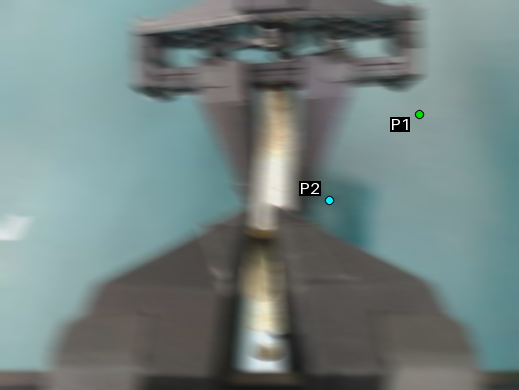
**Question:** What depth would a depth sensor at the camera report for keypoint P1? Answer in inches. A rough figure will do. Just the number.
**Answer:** 15

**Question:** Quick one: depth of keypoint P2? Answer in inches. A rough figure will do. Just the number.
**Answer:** 13

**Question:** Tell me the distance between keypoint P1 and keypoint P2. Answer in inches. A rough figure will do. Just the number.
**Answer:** 4

